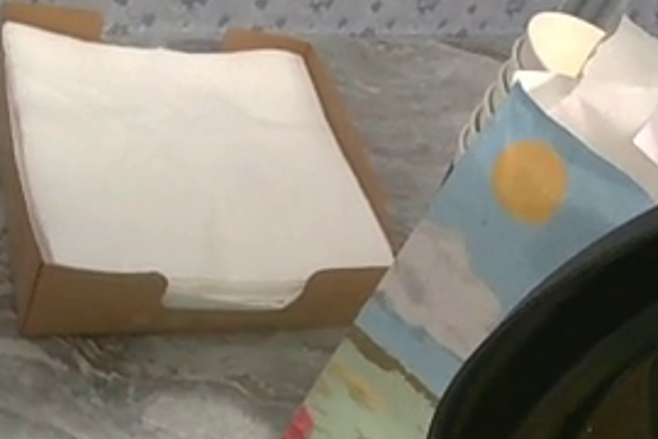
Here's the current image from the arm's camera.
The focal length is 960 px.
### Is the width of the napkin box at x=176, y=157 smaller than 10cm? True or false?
false

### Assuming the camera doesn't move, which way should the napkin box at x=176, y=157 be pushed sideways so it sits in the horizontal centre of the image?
right

